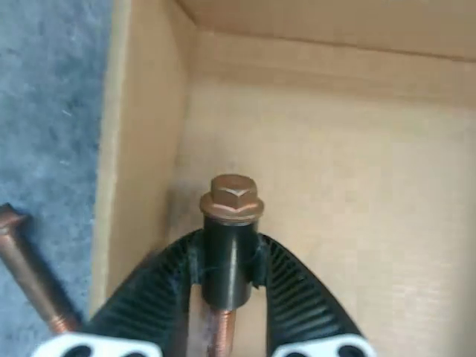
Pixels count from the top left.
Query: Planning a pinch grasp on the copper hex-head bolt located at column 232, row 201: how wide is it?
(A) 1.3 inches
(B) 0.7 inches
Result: B
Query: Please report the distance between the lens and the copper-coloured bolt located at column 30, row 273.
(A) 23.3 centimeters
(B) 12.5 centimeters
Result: B
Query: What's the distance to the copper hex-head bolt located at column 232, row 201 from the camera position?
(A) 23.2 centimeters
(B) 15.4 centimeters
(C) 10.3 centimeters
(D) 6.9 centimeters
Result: C
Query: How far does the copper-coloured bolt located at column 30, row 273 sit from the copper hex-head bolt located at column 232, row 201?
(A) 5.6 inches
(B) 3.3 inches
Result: B
